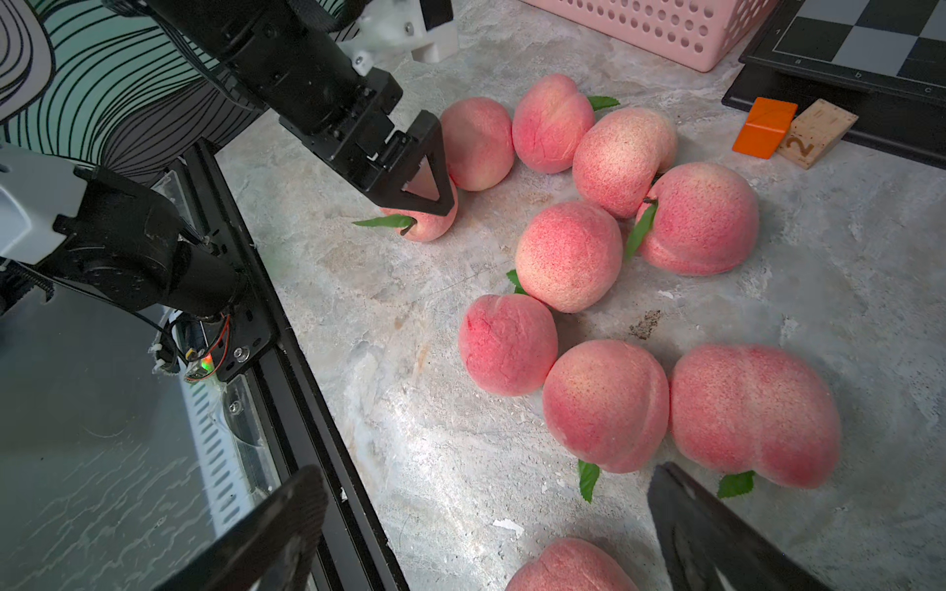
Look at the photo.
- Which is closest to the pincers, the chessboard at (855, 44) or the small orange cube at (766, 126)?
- The small orange cube
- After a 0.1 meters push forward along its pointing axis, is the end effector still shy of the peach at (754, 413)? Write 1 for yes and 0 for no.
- 0
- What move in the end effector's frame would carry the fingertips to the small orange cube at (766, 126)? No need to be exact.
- Right: 0.22 meters, up: 0.08 meters, forward: 0.23 meters
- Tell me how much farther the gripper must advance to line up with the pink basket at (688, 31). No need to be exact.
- 0.32 meters
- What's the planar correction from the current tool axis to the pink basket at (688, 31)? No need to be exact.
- Right: 0.19 meters, up: 0.15 meters
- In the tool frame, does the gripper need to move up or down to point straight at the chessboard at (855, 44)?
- Up
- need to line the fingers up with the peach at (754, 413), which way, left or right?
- Right
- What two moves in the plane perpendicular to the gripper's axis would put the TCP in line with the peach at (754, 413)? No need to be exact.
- Right: 0.14 meters, down: 0.04 meters
